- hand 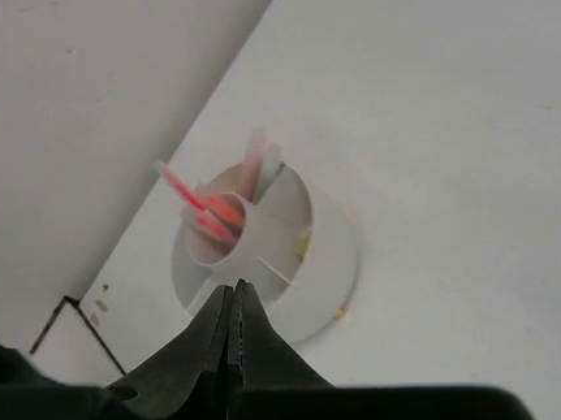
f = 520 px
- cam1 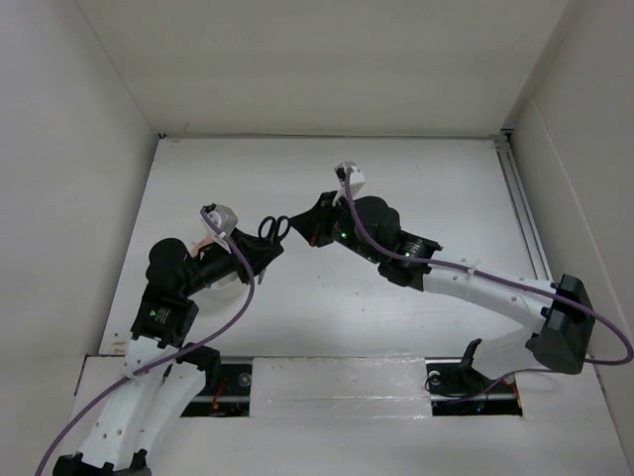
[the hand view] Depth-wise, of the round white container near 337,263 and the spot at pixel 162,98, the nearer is the round white container near 337,263.
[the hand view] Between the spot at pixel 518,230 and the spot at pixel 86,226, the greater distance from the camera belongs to the spot at pixel 86,226.
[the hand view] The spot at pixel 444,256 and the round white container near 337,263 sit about 0.084 m from each other.
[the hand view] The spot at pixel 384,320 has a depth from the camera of 0.414 m.
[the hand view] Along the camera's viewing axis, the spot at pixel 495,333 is 0.364 m out.
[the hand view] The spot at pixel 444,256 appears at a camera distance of 0.407 m.
